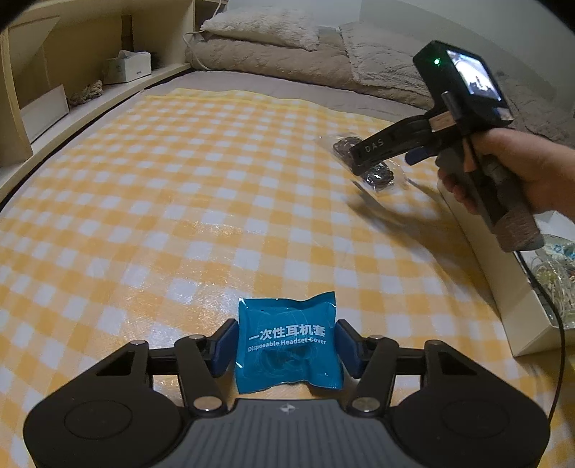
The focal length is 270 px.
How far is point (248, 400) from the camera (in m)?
0.06
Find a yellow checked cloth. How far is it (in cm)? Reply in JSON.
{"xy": [187, 201], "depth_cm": 24.1}
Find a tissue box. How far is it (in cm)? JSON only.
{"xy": [128, 66], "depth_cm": 47.5}
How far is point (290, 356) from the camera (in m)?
0.13
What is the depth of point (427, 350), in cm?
8.4
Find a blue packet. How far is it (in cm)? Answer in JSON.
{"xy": [287, 345], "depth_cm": 13.1}
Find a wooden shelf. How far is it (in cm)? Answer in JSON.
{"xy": [123, 88], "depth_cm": 45.6}
